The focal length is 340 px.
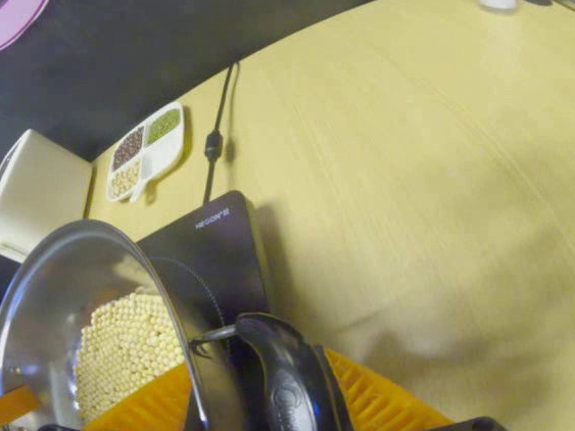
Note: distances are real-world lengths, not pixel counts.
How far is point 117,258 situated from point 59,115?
0.40m

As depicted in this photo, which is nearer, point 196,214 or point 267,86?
point 196,214

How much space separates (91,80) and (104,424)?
0.52m

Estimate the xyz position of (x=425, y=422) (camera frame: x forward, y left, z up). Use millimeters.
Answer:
(80, -47, -75)

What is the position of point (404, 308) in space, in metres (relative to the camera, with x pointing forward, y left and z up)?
(0.217, -0.086, -0.075)

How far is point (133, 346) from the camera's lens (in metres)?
0.21

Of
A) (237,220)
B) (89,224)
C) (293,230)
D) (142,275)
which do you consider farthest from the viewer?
(293,230)

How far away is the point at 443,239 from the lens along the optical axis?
0.23 meters

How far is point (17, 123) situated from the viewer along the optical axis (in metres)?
0.39

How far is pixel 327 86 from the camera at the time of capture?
36.5cm

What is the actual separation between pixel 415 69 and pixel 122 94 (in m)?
0.43

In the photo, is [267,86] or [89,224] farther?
[267,86]

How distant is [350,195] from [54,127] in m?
0.50

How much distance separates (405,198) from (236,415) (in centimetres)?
21.6

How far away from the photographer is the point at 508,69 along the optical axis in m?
0.26

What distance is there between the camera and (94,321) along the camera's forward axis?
0.771ft

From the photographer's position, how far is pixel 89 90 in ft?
1.36

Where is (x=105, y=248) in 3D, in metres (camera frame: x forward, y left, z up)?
(0.213, 0.133, -0.027)

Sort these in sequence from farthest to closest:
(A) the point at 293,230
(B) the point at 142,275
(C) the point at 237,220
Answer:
(A) the point at 293,230
(C) the point at 237,220
(B) the point at 142,275

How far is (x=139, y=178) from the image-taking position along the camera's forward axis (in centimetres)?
41.3

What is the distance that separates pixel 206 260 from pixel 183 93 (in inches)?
15.09

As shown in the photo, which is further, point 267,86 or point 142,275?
point 267,86

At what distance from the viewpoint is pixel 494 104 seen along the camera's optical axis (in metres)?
0.25
